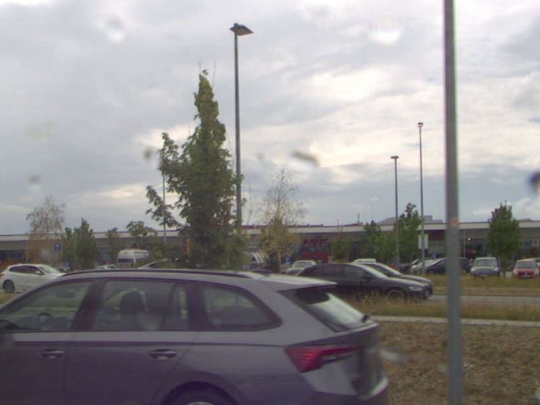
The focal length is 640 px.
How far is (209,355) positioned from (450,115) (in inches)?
130

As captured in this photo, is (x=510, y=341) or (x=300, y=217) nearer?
(x=510, y=341)

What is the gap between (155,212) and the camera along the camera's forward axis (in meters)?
11.2

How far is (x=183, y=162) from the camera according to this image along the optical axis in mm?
12189

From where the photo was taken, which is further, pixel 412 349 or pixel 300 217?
pixel 300 217

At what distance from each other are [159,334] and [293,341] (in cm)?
98

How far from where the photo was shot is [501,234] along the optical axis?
42.5 metres

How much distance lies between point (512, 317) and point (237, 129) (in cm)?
818

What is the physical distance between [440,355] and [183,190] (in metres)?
5.91

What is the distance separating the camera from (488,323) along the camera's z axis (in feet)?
49.8

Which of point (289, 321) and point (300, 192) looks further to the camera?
point (300, 192)

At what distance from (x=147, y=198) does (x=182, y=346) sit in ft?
22.2

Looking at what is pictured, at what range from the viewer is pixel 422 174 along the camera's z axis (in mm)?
45513

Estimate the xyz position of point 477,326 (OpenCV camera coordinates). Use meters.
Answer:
(4.27, 2.51, 13.74)

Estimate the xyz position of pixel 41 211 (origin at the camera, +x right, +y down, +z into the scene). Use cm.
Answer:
(-1723, 55, 4687)

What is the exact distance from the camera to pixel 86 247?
5198 centimetres

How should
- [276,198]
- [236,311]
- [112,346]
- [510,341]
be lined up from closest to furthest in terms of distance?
1. [112,346]
2. [236,311]
3. [510,341]
4. [276,198]

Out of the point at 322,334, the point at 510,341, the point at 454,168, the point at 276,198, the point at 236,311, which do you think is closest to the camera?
the point at 322,334

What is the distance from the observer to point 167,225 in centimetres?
1124

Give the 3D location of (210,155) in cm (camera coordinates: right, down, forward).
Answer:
(-109, -81, 1172)

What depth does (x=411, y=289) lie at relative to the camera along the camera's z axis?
845 inches

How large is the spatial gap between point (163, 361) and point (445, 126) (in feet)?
10.9

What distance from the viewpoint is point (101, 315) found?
4.83 meters
